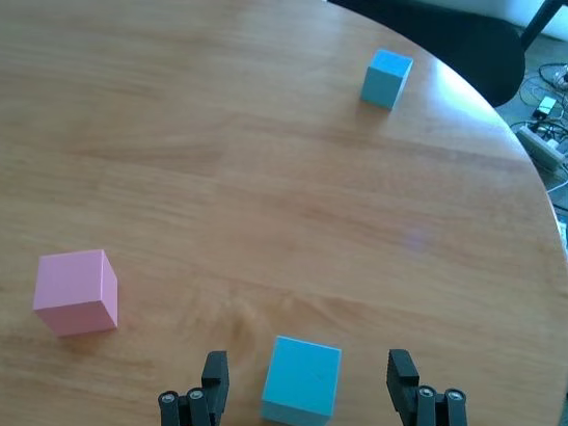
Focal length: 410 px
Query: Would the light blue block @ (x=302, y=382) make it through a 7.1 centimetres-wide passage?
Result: yes
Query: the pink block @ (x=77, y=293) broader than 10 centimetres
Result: no
